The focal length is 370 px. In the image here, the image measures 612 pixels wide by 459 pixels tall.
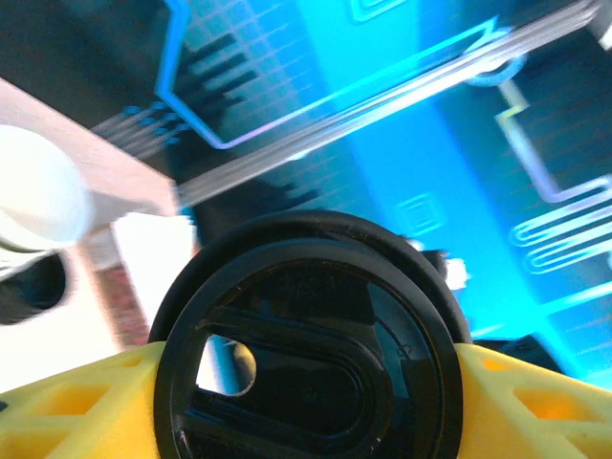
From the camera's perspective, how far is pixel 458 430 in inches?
3.13

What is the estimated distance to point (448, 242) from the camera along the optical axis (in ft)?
2.358

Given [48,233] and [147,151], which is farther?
[147,151]

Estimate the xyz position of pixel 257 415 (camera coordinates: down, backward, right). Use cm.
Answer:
(4.1, -8.1, -1.0)

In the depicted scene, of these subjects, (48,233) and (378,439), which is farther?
(48,233)

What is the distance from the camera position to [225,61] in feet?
1.963

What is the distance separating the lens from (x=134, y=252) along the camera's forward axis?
1.802 ft

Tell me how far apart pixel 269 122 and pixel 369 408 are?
2.447 feet

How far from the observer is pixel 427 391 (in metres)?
0.080

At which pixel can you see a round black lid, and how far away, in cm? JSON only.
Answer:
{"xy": [306, 344], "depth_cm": 8.1}

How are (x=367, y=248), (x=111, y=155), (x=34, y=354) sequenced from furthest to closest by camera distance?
(x=111, y=155) → (x=34, y=354) → (x=367, y=248)

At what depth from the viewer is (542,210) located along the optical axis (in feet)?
2.242

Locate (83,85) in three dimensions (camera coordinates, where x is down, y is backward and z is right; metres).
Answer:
(-0.214, -0.550, -0.332)

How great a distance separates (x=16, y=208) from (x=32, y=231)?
0.036 m

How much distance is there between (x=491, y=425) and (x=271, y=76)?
26.51 inches

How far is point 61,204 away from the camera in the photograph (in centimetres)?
28.4

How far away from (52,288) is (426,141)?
27.31 inches

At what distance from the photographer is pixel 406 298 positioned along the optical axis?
8.2 cm
